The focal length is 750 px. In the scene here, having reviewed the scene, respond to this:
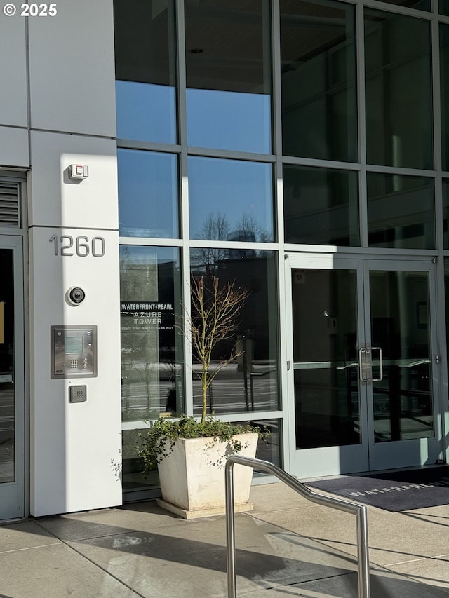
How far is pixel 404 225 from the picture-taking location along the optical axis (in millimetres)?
7949

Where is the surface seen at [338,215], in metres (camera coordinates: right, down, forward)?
(1.16, -0.85, 7.64)

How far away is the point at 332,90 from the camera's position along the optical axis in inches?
304

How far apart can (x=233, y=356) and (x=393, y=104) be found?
332 centimetres

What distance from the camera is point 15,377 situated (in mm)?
5934

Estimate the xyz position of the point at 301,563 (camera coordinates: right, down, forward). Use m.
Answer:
(0.48, 1.65, 4.69)

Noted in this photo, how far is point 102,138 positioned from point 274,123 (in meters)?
1.89

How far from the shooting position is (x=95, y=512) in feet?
19.6

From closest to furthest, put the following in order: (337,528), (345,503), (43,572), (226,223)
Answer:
(345,503), (43,572), (337,528), (226,223)

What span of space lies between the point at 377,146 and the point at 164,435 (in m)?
3.90

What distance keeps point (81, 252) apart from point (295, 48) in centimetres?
316

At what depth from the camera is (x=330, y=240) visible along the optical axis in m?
7.55

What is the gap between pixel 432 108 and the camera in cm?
823

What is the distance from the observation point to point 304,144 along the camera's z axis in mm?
7508

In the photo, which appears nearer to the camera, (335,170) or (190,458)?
(190,458)

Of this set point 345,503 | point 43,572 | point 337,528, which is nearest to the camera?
point 345,503

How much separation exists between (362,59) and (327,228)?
6.03 ft

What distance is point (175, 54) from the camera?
6887mm

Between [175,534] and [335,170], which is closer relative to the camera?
[175,534]

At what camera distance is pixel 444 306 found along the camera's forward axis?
809 cm

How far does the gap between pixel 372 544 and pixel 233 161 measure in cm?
371

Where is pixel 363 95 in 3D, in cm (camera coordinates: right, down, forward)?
(145, -211, 781)

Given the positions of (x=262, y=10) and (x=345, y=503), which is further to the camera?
(x=262, y=10)
